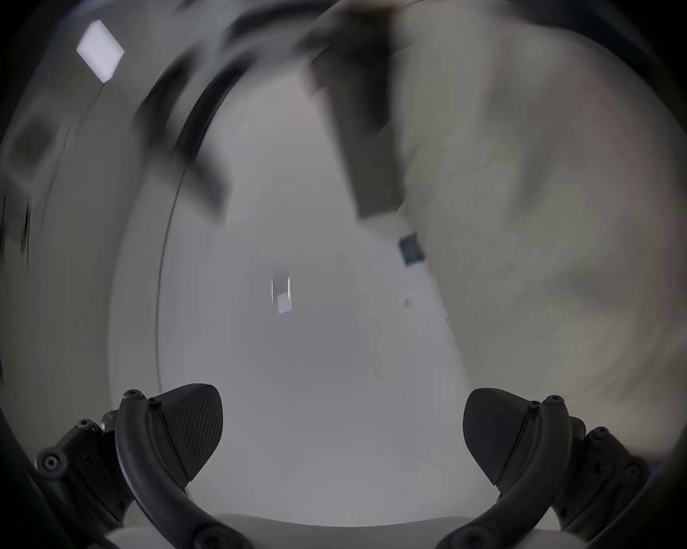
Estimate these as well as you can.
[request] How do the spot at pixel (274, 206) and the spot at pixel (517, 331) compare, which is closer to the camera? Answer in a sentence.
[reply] That's the spot at pixel (517, 331).
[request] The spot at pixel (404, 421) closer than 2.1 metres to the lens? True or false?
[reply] True.
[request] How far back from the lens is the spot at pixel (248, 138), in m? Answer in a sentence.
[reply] The depth is 2.42 metres.
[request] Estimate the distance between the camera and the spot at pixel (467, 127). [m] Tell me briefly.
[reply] Looks like 0.32 metres.
